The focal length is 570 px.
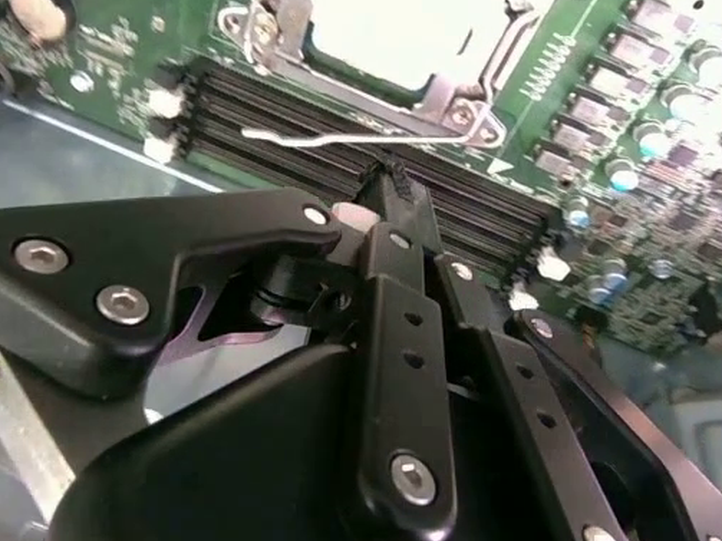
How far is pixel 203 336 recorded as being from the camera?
0.105 m

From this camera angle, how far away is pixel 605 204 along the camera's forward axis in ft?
0.666

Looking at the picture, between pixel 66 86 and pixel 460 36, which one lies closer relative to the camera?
pixel 460 36

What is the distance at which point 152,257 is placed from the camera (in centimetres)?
8.3

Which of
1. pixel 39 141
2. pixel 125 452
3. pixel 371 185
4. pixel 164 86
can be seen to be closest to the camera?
pixel 125 452

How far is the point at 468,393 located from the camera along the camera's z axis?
0.322 ft

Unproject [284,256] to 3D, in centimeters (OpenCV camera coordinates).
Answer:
(-1.4, -0.3, 10.8)

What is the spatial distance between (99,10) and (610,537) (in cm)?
21.2

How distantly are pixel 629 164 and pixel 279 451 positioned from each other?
0.164 m

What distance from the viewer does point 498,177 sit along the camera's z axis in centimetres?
20.4

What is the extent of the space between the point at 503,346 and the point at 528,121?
0.363 ft

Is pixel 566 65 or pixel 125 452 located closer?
pixel 125 452

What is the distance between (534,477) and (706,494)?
0.131 feet

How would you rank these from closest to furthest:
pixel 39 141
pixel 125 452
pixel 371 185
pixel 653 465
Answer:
pixel 125 452 < pixel 653 465 < pixel 371 185 < pixel 39 141

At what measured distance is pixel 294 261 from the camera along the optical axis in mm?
109

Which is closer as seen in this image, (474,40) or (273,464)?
(273,464)

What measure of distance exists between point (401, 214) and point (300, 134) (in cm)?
8.1

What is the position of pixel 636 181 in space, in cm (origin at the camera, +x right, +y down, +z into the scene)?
(9.1, -2.9, 18.6)

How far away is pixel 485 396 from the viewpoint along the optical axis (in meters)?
0.095

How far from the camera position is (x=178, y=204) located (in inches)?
3.83

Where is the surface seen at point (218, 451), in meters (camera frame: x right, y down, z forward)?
(-0.016, 0.021, 0.066)

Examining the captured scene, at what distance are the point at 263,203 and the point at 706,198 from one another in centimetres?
16.1

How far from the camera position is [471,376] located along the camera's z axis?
10.2cm
